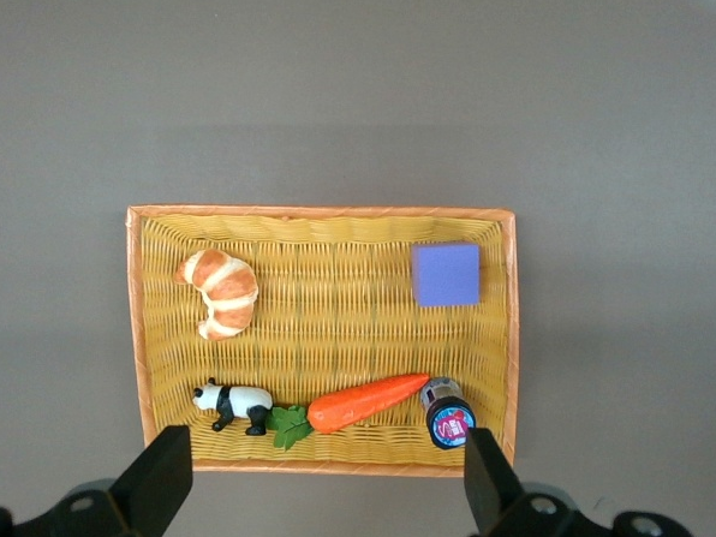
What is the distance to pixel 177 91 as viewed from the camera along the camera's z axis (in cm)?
52.4

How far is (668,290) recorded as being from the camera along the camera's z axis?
53.6cm

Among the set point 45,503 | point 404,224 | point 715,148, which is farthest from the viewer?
point 45,503

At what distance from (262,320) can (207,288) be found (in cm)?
7.7

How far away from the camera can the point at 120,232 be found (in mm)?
537

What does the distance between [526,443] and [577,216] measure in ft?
0.902

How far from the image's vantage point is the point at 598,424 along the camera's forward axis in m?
0.550

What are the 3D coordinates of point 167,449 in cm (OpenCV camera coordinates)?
(-5.4, 5.2, 13.0)

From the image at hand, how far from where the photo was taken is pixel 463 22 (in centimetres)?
51.5

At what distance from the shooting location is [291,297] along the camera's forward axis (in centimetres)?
53.5

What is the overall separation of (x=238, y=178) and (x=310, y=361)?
22.5 cm

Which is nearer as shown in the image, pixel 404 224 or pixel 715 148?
pixel 404 224

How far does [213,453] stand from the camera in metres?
0.504

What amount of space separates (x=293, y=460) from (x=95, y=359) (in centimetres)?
26.9

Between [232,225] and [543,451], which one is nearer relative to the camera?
[232,225]

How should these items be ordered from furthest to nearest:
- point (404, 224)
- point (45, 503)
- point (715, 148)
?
point (45, 503) → point (715, 148) → point (404, 224)

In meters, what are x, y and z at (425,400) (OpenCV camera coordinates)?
(0.074, 0.144, 0.504)

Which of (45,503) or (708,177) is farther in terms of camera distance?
(45,503)

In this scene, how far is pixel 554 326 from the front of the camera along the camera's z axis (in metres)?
0.541

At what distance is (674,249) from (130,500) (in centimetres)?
60.0

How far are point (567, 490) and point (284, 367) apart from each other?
1.234 ft

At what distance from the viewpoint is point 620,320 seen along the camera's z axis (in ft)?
1.771

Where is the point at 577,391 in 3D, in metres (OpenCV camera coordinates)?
(0.260, 0.146, 0.547)
